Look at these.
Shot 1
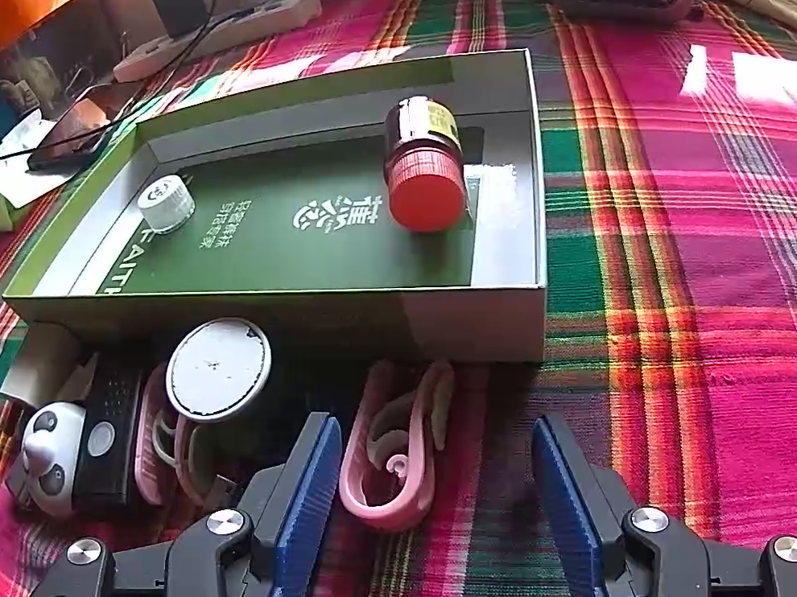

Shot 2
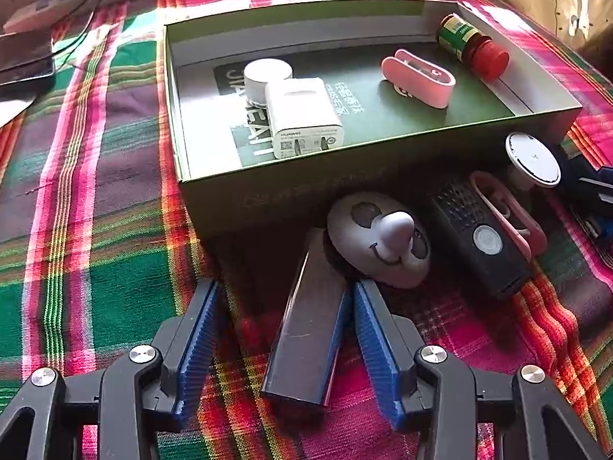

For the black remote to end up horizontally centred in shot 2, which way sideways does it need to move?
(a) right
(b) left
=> (b) left
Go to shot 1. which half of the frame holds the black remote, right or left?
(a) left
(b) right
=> (a) left
